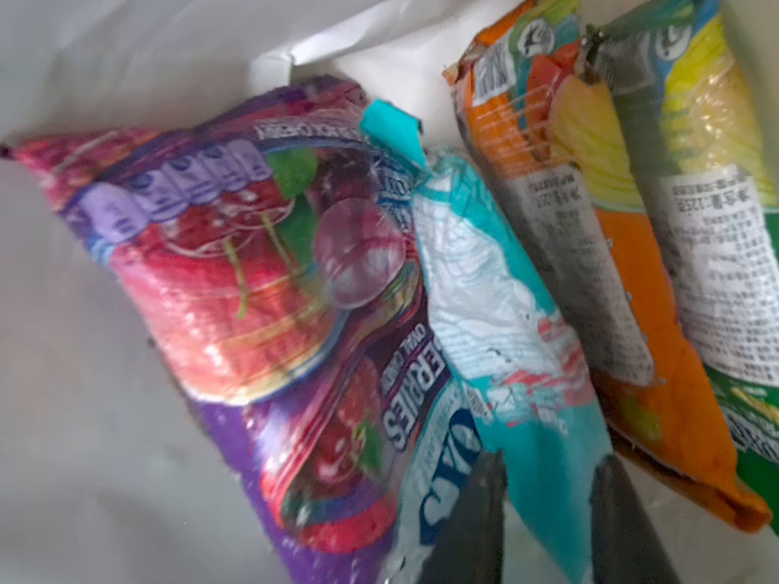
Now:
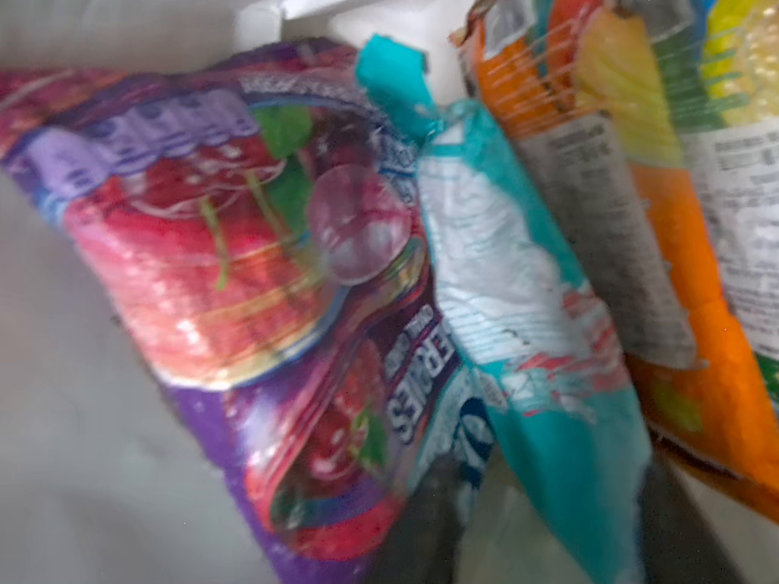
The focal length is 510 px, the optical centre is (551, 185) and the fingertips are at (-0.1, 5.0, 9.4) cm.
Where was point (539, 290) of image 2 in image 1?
[518, 315]
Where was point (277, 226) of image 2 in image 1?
[287, 260]
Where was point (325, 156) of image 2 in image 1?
[329, 193]
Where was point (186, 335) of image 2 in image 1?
[212, 358]
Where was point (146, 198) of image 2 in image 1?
[178, 241]
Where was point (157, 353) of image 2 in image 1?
[187, 373]
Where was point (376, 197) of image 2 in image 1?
[375, 226]
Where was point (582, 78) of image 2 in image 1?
[555, 134]
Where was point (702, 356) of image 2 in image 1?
[659, 375]
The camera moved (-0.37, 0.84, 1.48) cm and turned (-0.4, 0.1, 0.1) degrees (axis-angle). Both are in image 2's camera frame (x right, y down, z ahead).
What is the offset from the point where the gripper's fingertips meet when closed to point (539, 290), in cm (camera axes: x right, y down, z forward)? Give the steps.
In image 1: (518, 315)
Lens distortion: small, but non-square pixels can throw off triangulation
Depth by eye ≈ 11.4 cm
Right of the camera ≈ -0.3 cm
Down from the camera ≈ 2.2 cm
Offset = (right, down, depth) − fingertips = (-0.3, 2.2, 11.4) − (-0.1, 5.0, 9.4) = (-0.2, -2.8, 2.0) cm
Between the fingers? no
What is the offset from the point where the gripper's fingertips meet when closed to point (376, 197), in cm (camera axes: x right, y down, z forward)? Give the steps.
In image 1: (375, 226)
Lens distortion: small
With the camera's turn undone = (375, 226) rotated by (0.4, -0.1, -0.1) degrees = (374, 223)
Parallax in y = 223 − 197 = 26 px
Pixels from centre = 223 − 185 = 38 px
Depth = (focal length × move down − pixels from centre × move ahead) ÷ parallax = (510 × 0.84 − 38 × 1.48) ÷ 26 = (428.4 − 56.24) ÷ 26 = 372.16 ÷ 26 = 14.3 cm
Right of the camera = (x − centre x) × depth ÷ focal length = (376 − 551) × 14.3 ÷ 510 = -4.9 cm
Down from the camera = (y − centre y) × depth ÷ focal length = (197 − 185) × 14.3 ÷ 510 = 0.3 cm
Offset = (right, down, depth) − fingertips = (-4.9, 0.3, 14.3) − (-0.1, 5.0, 9.4) = (-4.8, -4.7, 4.9) cm
Between the fingers? no
